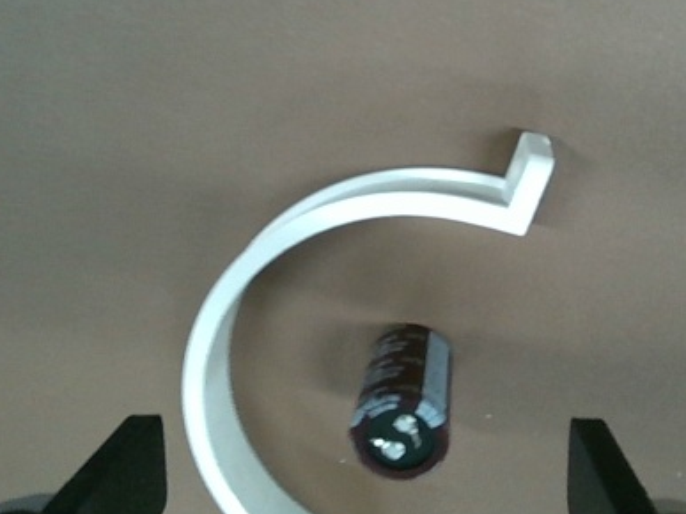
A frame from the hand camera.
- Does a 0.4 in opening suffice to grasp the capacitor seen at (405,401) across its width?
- no
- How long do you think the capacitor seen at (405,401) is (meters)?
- 0.051 m
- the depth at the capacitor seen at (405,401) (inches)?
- 7.7 in
